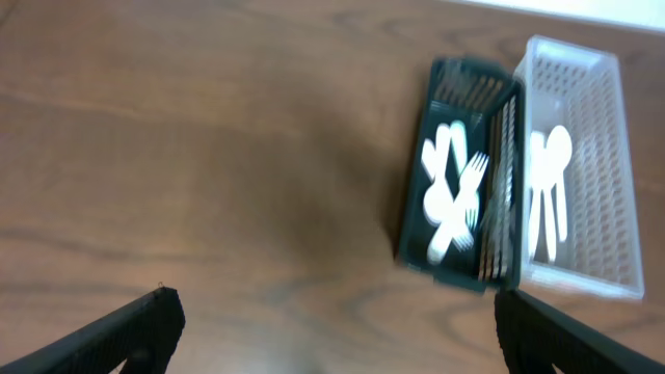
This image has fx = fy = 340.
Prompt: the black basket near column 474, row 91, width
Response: 13cm

